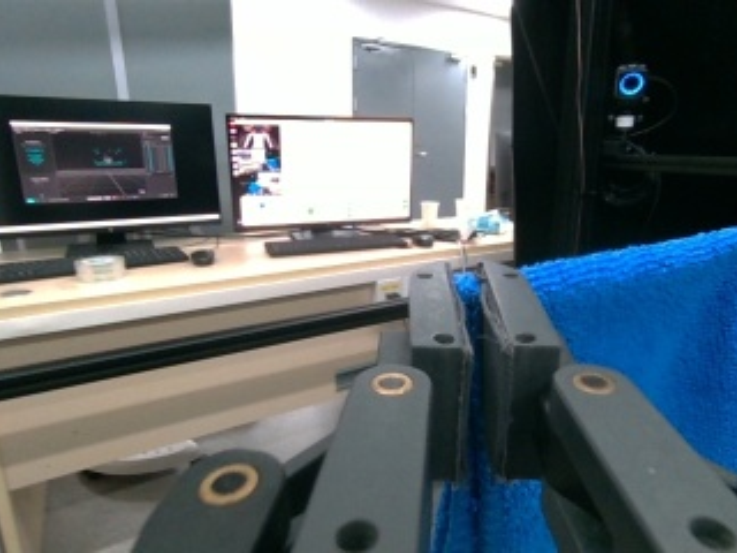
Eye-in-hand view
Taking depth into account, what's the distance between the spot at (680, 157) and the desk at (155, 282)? approx. 1.3 metres
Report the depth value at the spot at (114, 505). approx. 1.5 metres
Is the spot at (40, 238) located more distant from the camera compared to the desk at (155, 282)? yes
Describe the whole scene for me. A dark grey gripper is pinching a bright blue cloth in the foreground. Behind it is a light wooden desk with two monitors that are switched on, along with keyboards, mice and a roll of tape. A grey door and a white wall are in the background, and a dark area on the right has a device with a glowing blue ring.
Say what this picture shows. The picture shows a robot gripper holding a blue cloth in front of a desk with two computer monitors.
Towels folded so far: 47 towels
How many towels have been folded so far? So far, 47 towels have been folded.
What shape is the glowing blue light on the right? A ring
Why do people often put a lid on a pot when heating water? A lid keeps the heat in, so the water boils sooner.
